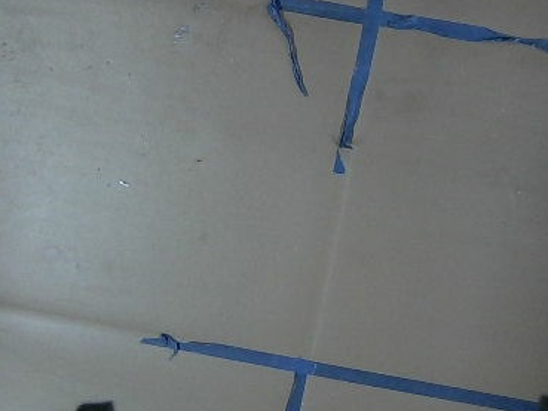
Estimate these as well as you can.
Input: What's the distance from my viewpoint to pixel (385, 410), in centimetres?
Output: Its depth is about 49 centimetres.
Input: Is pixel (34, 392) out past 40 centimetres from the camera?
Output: yes
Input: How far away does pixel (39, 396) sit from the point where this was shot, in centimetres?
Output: I'd say 50 centimetres.
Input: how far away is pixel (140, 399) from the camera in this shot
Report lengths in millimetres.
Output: Estimated at 494 millimetres.
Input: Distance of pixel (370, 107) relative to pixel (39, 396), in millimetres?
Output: That's roughly 308 millimetres.
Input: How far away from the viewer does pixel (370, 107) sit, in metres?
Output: Its depth is about 0.44 metres.
